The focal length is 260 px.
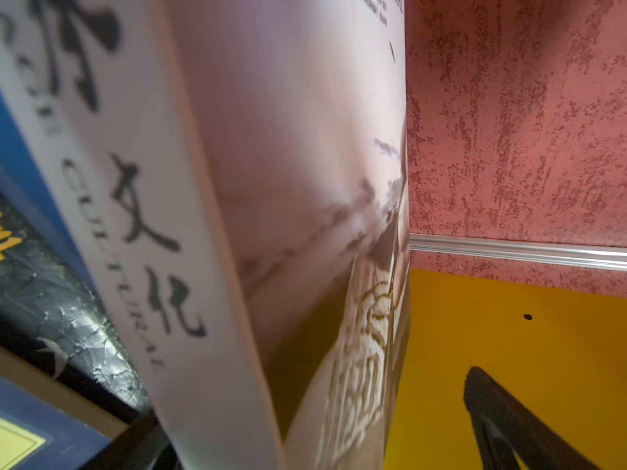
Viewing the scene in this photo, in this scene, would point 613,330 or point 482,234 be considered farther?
point 482,234

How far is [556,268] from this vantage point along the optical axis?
0.548m

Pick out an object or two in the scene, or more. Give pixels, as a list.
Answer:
- black book (11, 285)
- white book (288, 204)

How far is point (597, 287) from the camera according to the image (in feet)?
1.644

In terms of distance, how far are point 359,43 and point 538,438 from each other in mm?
118

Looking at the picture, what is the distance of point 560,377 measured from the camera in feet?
0.529

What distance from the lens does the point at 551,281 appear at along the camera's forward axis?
544 mm

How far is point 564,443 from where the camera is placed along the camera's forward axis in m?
0.058

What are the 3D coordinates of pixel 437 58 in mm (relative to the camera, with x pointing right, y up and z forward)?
(158, 209, 321)

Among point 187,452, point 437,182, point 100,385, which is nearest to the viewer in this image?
point 187,452

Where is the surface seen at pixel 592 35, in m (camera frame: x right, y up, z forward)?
(0.286, 0.191, 0.245)

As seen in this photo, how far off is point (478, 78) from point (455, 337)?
30.5cm

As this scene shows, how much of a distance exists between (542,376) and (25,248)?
0.312 meters

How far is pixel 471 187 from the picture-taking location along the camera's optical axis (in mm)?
486

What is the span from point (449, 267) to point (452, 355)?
1.735ft

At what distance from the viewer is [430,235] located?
2.268 feet

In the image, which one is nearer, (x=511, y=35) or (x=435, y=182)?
(x=511, y=35)

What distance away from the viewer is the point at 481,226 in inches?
23.04
